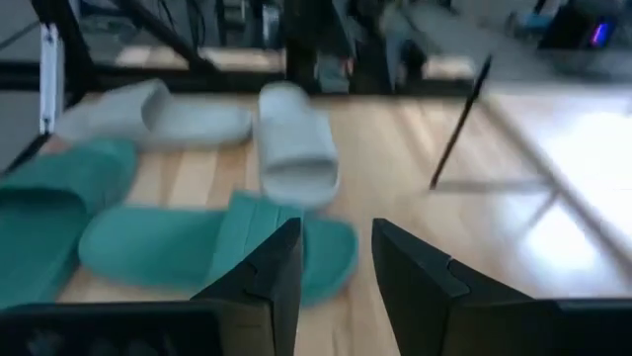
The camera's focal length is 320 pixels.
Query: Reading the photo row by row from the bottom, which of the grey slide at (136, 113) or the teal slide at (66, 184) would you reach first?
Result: The teal slide.
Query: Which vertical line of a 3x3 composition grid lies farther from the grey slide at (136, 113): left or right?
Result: Right.
